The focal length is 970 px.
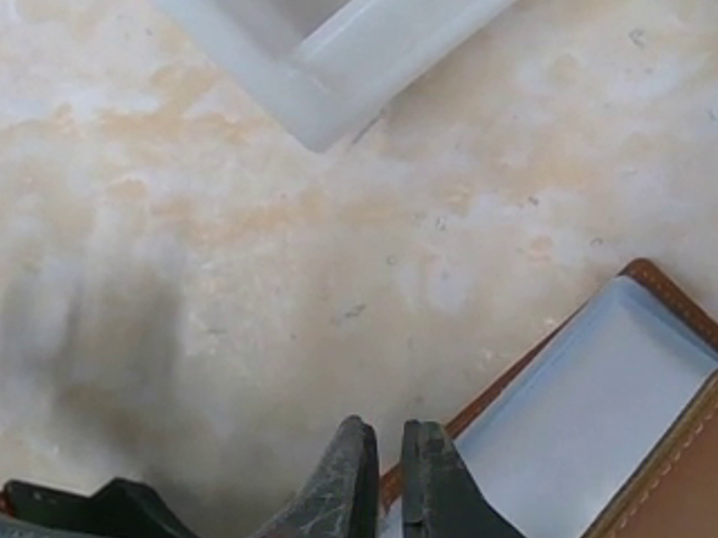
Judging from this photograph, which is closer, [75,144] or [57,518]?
[57,518]

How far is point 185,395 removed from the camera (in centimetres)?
32.1

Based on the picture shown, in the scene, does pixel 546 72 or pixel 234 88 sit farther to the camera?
pixel 234 88

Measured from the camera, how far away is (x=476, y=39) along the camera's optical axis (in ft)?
0.948

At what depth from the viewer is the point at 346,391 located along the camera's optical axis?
0.994 ft

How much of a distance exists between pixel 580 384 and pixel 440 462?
0.136 meters

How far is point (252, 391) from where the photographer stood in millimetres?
313

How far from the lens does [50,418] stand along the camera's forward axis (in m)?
0.336

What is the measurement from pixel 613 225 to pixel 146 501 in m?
0.167

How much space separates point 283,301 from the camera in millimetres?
309

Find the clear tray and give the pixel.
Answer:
[373,75]

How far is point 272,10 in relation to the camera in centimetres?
30.4

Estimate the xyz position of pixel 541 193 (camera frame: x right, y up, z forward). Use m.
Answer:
(0.054, 0.022, 0.283)

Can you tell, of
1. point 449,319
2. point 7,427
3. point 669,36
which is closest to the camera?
point 669,36

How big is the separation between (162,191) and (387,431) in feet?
0.350

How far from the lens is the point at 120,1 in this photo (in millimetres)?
326

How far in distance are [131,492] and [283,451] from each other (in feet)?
0.159

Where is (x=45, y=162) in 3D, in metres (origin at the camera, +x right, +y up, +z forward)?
(-0.105, 0.035, 0.336)
